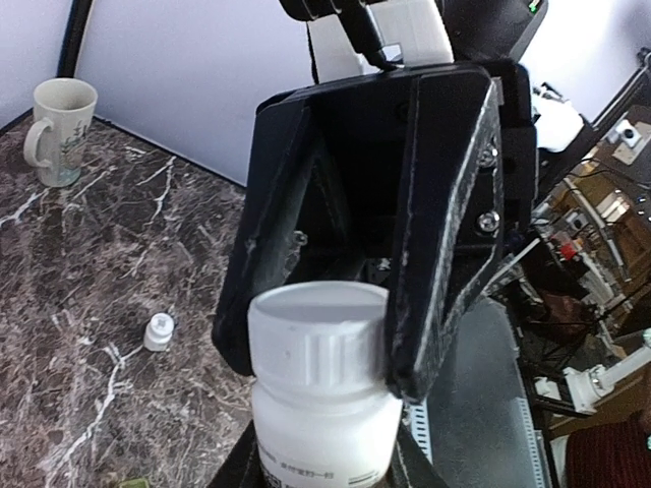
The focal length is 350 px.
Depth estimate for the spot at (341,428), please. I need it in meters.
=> 0.060 m
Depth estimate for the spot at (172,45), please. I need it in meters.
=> 0.538 m
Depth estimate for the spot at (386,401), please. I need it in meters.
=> 0.064 m
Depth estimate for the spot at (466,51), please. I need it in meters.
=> 0.143 m
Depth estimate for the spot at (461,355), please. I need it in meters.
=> 0.690 m
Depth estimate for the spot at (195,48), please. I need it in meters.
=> 0.544 m
